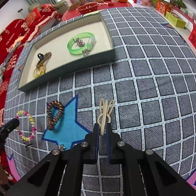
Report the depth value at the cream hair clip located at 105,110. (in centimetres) It's roughly 13.4 centimetres from the lens.
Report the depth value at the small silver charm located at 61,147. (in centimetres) It's roughly 15.2 centimetres from the lens.
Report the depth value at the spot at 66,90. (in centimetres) It's roughly 18.5 centimetres from the lens.
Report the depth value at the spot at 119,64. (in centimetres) It's roughly 17.0 centimetres from the lens.
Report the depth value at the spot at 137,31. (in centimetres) It's roughly 18.7 centimetres from the lens.
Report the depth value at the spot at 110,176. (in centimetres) It's roughly 11.8 centimetres from the lens.
